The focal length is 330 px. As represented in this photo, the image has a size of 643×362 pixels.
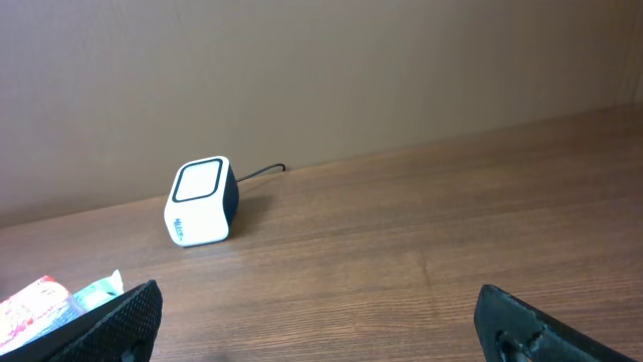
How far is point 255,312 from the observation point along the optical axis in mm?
337

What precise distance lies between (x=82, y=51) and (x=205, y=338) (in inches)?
20.58

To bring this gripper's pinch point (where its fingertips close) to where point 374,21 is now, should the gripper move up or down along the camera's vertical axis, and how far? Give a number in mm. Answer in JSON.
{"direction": "up", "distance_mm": 285}

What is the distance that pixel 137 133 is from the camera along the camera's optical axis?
61.2cm

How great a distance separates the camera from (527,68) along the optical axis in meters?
0.54

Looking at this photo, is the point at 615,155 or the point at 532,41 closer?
the point at 615,155

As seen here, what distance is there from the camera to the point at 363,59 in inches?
21.26

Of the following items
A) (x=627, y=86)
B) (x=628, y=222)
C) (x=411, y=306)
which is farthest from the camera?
(x=627, y=86)

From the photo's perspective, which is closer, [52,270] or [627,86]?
[52,270]

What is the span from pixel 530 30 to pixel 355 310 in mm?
512

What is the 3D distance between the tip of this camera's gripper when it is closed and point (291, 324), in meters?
0.24

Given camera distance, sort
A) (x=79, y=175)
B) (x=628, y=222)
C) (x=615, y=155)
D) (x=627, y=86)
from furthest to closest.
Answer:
(x=79, y=175), (x=627, y=86), (x=615, y=155), (x=628, y=222)

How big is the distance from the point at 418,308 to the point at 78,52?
65.0cm

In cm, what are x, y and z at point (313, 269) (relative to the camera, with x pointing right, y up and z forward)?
(-0.5, -10.3, 37.5)

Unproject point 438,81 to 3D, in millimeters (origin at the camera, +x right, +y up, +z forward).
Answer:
(205, 167, 553)

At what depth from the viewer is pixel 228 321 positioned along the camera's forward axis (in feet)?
1.10

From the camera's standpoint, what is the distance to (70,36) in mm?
536

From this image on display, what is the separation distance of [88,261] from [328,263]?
389mm

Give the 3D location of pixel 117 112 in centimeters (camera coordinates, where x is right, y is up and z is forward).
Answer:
(-37.0, 12.5, 59.5)

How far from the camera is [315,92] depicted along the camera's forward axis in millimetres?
568

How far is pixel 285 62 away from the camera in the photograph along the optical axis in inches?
21.52

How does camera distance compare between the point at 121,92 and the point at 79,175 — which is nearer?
the point at 121,92

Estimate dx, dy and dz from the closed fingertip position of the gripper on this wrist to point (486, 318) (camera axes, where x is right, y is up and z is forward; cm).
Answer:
(4.6, -0.3, -0.6)

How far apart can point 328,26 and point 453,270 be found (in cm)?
40.5

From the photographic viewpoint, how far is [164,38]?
0.53m

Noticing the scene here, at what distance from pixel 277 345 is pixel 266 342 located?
13 millimetres

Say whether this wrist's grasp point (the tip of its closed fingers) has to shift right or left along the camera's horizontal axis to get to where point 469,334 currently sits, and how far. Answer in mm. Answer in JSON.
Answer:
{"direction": "right", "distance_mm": 124}
